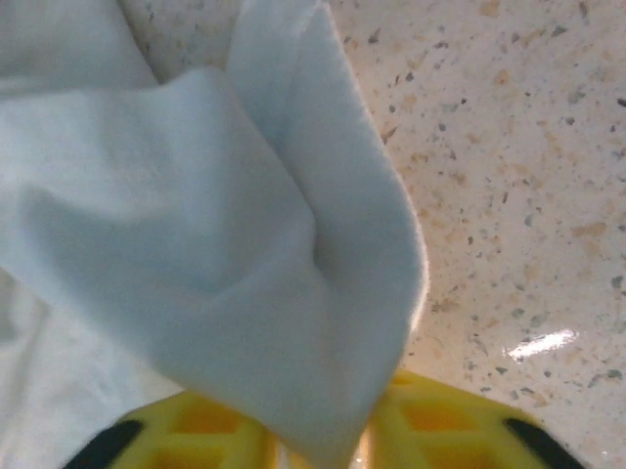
[INFO] spatial distance the white t-shirt at [225, 244] to the point at [224, 361] (cm): 3.0
[INFO] point-to-point distance the point at [545, 169]–the point at [105, 200] (cm): 11.6
[INFO] the white t-shirt at [225, 244] depth (cm): 9.8
[INFO] depth excess of the point at [105, 200] over the point at [224, 361] (cm): 2.4
[INFO] depth at the point at [545, 169] (cm): 9.6
[INFO] the point at [202, 138] depth value (cm): 9.7
